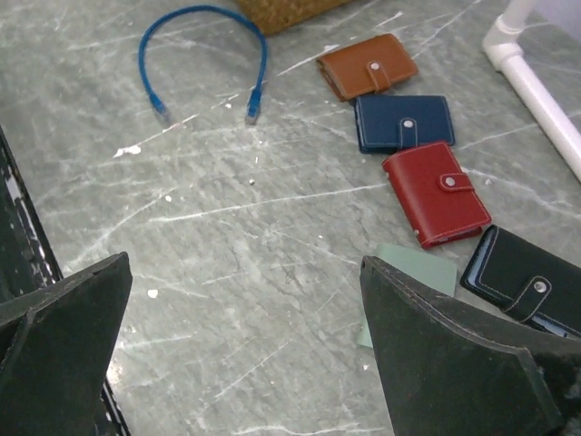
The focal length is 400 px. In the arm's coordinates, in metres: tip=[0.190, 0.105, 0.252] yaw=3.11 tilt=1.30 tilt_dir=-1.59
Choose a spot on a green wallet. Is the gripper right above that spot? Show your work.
Green wallet: at (430, 268)
Where the gripper would land: (259, 343)
Error right in the picture ≈ 0.167 m
Error up in the picture ≈ 0.068 m
Picture right, in the arm's axes = (cos(yaw), sin(yaw)) = (cos(3.11), sin(3.11)) = (-1.000, 0.032)
Picture up, in the arm's axes = (-sin(yaw), cos(yaw)) = (-0.032, -1.000)
Move = error right * picture right + error up * picture up = 0.167 * (-1.000, 0.032) + 0.068 * (-0.032, -1.000) = (-0.169, -0.063) m
Target = tip + move = (0.190, 0.105) + (-0.169, -0.063) = (0.021, 0.042) m
Length of the move = sqrt((-0.169)^2 + (-0.063)^2) = 0.180 m
Lined up (within 0.02 m)? 0.180 >= 0.02, so no
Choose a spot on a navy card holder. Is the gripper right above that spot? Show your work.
Navy card holder: at (404, 122)
Where the gripper would land: (259, 343)
Error right in the picture ≈ 0.165 m
Error up in the picture ≈ 0.238 m
Picture right, in the arm's axes = (cos(yaw), sin(yaw)) = (cos(3.11), sin(3.11)) = (-1.000, 0.032)
Picture up, in the arm's axes = (-sin(yaw), cos(yaw)) = (-0.032, -1.000)
Move = error right * picture right + error up * picture up = 0.165 * (-1.000, 0.032) + 0.238 * (-0.032, -1.000) = (-0.173, -0.233) m
Target = tip + move = (0.190, 0.105) + (-0.173, -0.233) = (0.017, -0.128) m
Length of the move = sqrt((-0.173)^2 + (-0.233)^2) = 0.290 m
Lined up (within 0.02 m)? 0.290 >= 0.02, so no
